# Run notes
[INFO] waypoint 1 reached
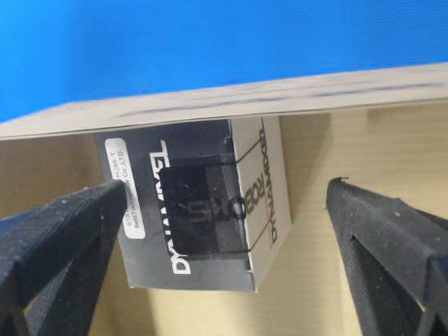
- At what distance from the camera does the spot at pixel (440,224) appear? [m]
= 0.109
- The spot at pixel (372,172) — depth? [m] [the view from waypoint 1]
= 0.191
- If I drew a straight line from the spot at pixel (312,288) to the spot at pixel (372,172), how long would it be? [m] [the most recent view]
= 0.056
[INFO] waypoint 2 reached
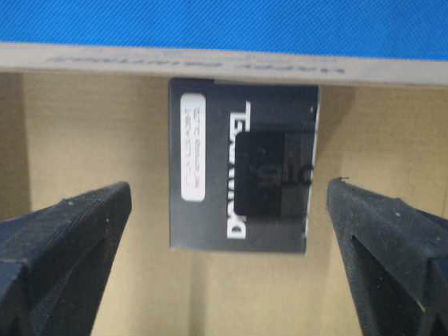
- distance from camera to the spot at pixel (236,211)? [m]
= 0.170
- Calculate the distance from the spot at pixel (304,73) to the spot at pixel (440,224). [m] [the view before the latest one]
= 0.093
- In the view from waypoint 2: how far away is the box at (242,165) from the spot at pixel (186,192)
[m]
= 0.021
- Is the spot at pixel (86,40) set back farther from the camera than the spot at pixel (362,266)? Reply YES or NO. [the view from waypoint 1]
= YES.
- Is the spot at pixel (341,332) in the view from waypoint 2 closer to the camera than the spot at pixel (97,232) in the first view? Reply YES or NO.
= NO.
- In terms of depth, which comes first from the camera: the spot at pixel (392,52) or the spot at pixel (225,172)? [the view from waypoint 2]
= spot at pixel (225,172)
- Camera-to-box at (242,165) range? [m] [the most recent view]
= 0.166
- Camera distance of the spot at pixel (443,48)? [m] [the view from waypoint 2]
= 0.204
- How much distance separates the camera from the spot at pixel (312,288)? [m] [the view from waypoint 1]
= 0.214
